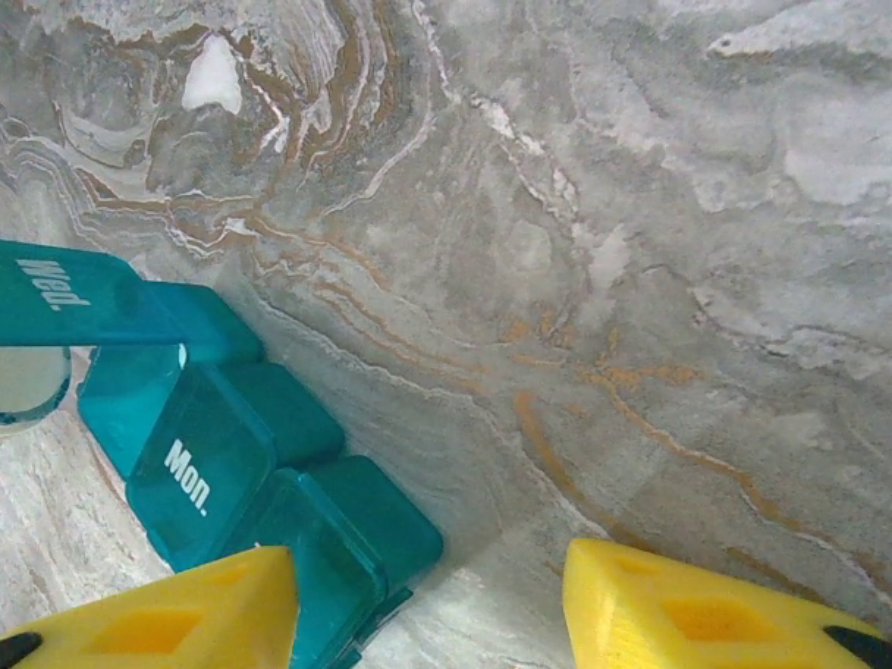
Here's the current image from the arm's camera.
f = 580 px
to get to the end lid at 41,286, which way does the gripper go and how far on each axis
Use centimeters. 6.8 to the left, 4.0 up, 2.5 forward
